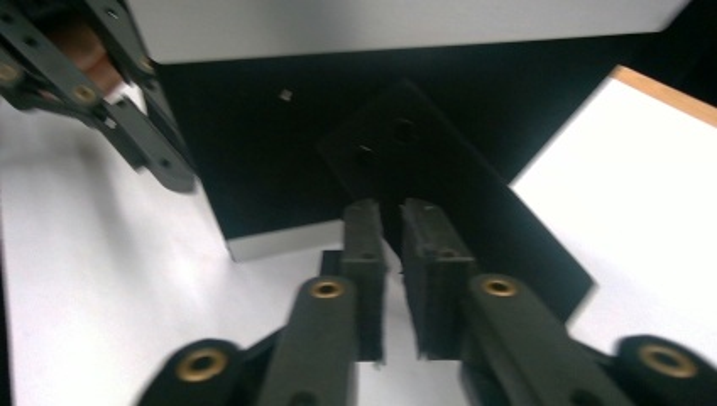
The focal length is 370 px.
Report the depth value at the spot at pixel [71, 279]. approx. 18.1 cm
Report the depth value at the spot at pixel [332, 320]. approx. 6.2 cm
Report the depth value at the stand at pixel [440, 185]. approx. 10.1 cm
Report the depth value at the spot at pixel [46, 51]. approx. 13.0 cm
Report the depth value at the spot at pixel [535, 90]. approx. 14.2 cm
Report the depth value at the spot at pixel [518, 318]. approx. 6.3 cm
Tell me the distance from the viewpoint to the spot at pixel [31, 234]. approx. 19.7 cm
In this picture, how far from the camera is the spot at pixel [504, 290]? approx. 7.1 cm
